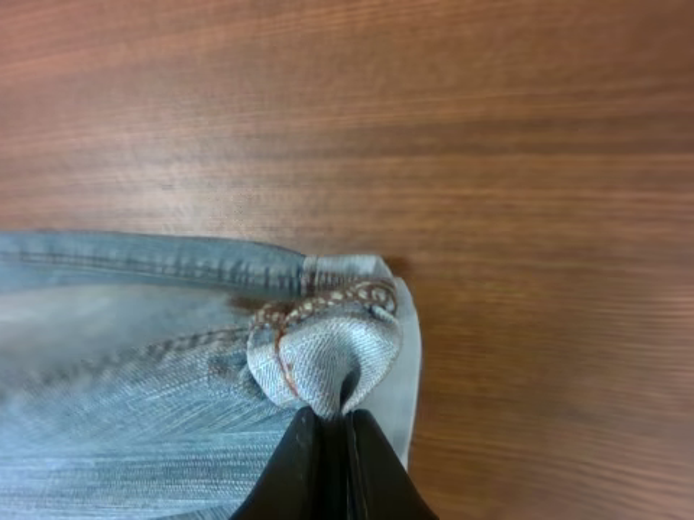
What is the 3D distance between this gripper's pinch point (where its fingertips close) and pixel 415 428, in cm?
10.9

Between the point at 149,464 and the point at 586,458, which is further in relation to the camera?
the point at 149,464

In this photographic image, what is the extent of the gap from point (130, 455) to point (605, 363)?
21.6 cm

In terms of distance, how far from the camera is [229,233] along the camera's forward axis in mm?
216

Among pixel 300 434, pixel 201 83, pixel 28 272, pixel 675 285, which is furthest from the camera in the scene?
pixel 28 272

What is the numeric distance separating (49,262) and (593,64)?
26.6 centimetres

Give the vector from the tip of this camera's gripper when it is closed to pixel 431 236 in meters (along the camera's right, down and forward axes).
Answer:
(0.035, -0.044, 0.094)

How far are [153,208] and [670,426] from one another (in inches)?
9.21

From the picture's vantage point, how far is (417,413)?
194mm

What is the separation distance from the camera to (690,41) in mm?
161

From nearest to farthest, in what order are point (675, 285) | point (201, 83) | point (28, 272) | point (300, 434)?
point (300, 434)
point (675, 285)
point (201, 83)
point (28, 272)

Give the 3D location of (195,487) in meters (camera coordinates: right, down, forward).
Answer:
(-0.071, 0.106, 0.217)

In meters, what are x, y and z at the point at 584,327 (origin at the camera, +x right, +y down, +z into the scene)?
(0.088, 0.025, 0.174)

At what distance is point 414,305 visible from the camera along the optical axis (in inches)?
7.52

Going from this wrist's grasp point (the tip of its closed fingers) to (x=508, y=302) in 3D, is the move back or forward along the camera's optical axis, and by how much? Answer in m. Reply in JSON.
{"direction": "forward", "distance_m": 0.087}

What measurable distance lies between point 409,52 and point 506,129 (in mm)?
50

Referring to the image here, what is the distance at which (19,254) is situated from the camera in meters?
0.250

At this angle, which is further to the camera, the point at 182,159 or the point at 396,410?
the point at 182,159

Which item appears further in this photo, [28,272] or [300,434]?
[28,272]

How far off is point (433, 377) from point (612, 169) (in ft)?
0.339

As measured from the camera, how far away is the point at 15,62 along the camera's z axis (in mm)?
251

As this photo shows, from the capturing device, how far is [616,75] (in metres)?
0.168

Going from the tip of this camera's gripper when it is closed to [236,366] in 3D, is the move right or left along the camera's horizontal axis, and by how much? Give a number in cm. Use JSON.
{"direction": "left", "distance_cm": 4.7}

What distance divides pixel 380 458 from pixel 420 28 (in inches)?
6.76

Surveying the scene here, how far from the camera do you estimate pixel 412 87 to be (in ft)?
0.621

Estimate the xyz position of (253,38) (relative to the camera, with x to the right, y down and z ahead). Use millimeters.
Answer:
(-42, -100, 209)

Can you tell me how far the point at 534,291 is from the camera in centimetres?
17.9
